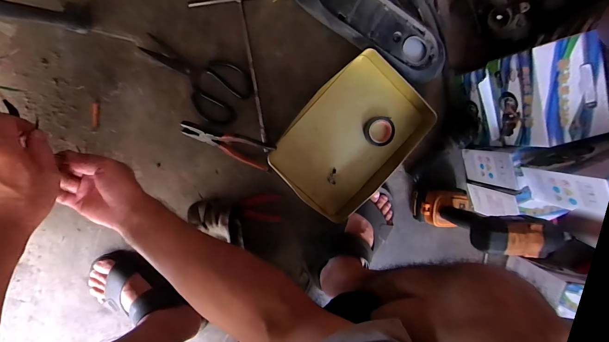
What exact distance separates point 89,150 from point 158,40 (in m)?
0.260

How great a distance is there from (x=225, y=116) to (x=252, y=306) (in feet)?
1.292

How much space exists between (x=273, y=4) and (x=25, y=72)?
1.597 ft

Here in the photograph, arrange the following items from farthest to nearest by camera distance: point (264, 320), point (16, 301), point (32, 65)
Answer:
point (16, 301)
point (32, 65)
point (264, 320)

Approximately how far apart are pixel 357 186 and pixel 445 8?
0.422 metres

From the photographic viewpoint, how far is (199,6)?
1.892 feet

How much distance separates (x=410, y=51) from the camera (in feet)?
1.986

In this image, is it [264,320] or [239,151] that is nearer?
[264,320]

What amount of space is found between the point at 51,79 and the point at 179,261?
0.485m

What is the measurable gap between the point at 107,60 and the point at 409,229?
2.420 ft

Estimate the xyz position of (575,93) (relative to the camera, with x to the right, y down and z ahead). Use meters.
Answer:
(0.422, -0.121, 0.460)

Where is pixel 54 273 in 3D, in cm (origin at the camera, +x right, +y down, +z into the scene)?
(-52.2, 21.4, 61.8)

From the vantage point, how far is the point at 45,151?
329 millimetres

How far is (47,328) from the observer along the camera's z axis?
63.7cm

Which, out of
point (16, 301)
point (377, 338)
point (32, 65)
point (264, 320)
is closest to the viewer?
point (377, 338)

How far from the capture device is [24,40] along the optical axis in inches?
21.52

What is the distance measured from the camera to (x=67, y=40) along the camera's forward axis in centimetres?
56.2

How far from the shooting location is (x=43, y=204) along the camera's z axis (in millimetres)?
313

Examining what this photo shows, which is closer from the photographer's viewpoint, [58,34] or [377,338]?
[377,338]

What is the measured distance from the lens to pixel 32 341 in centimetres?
63.2

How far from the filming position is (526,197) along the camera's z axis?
1.886 ft

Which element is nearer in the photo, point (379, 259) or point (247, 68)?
point (247, 68)

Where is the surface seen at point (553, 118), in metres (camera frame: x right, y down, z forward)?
(0.389, -0.083, 0.462)
